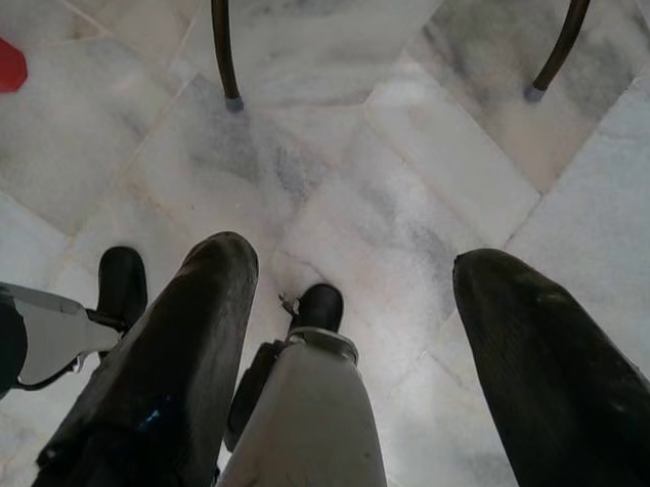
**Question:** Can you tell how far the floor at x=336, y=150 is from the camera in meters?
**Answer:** 0.631

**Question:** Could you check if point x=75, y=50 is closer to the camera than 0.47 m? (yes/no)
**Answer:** no

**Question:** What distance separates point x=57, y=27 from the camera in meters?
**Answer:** 0.641

